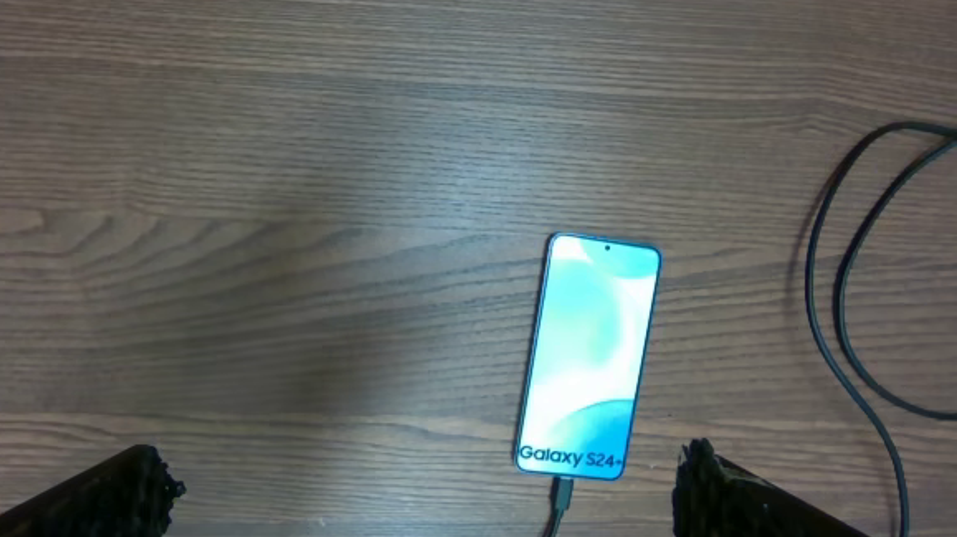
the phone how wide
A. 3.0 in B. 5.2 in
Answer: A. 3.0 in
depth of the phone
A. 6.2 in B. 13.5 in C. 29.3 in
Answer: B. 13.5 in
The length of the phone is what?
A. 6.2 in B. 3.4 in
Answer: A. 6.2 in
